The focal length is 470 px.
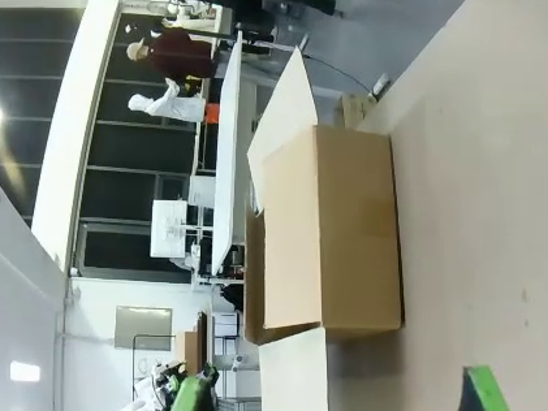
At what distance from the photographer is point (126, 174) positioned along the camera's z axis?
5910mm

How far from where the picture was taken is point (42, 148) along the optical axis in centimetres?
523.9

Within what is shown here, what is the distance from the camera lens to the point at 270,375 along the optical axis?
0.706m

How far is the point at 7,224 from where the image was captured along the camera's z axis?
3594mm

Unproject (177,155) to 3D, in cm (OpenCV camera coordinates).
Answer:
(-127.2, -66.8, 613.4)

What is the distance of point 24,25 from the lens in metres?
5.260

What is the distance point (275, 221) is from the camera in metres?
0.610

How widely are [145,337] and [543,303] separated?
5.536 meters

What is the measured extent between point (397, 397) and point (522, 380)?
0.698ft

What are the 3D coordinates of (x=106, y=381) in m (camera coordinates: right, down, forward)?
(-2.013, 2.020, 5.051)

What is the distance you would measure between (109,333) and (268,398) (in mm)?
5092

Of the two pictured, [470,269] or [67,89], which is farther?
[67,89]

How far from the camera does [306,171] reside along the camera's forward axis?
0.563 metres

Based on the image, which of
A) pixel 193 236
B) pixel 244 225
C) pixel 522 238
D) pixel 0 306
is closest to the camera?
pixel 522 238

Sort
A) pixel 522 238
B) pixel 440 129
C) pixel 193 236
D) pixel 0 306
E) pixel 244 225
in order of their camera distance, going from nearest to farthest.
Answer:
pixel 522 238, pixel 440 129, pixel 244 225, pixel 0 306, pixel 193 236

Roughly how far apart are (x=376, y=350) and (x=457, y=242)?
8.44 inches

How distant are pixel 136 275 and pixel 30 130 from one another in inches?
87.81

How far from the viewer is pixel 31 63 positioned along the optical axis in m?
5.195

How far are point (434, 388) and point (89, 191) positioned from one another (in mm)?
5870

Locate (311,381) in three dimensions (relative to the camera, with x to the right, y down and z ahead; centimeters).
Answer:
(4.2, 20.3, 51.6)

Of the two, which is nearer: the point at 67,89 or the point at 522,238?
the point at 522,238

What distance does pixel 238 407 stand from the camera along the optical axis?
2400 mm

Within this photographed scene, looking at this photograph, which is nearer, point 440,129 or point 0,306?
point 440,129
